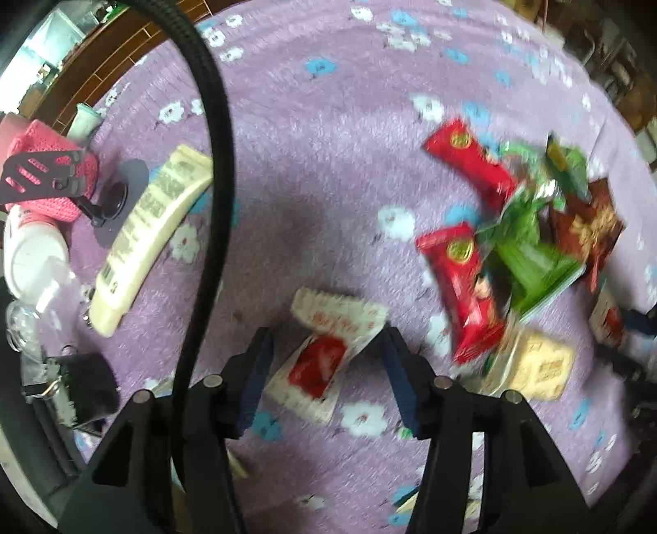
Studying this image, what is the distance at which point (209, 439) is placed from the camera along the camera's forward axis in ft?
0.171

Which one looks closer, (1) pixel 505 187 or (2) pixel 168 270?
(1) pixel 505 187

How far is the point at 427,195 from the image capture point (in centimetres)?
13.5

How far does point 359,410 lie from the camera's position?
122 millimetres

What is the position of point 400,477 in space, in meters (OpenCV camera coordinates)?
(0.047, 0.129, 0.113)

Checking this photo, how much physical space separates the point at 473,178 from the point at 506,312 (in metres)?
0.083

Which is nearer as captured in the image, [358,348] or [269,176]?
[358,348]

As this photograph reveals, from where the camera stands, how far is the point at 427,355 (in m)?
0.124

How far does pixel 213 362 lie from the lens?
13.3cm

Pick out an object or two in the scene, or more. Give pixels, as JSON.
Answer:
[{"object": "black cable", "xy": [223, 205]}, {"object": "white lid-like disc", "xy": [35, 263]}]

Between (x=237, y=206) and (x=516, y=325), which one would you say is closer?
(x=516, y=325)

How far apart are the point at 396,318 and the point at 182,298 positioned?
128mm

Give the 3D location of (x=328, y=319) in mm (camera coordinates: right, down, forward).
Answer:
(1, 24, 125)

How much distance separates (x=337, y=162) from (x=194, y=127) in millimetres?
120

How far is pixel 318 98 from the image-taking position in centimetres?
15.0

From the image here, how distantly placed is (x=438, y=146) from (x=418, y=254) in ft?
0.232

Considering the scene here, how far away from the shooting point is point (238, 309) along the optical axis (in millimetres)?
135

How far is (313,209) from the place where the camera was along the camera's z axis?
13.8cm
